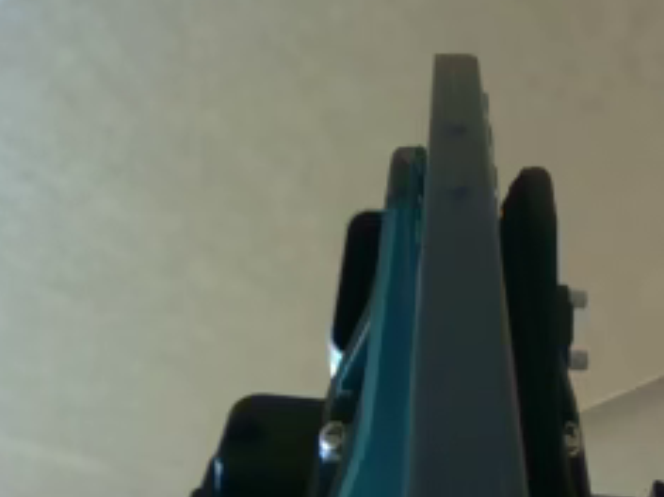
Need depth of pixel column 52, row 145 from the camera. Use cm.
Roughly 50.4 cm.

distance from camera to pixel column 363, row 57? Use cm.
It's about 48.1 cm away.

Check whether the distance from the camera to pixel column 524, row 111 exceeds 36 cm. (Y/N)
Y.

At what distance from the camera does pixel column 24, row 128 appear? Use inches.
Pixel column 24, row 128 sits about 19.4 in away.

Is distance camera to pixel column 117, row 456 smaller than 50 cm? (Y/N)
N.

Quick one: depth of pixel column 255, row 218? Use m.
Estimated at 0.574 m.

